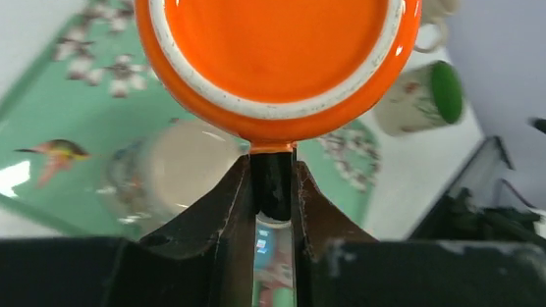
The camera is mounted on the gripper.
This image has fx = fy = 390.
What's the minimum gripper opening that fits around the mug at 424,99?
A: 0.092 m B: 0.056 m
A
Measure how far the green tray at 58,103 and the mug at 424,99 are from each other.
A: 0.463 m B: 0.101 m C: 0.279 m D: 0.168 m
A
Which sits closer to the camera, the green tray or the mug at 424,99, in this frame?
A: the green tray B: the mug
A
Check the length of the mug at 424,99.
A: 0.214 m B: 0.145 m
B
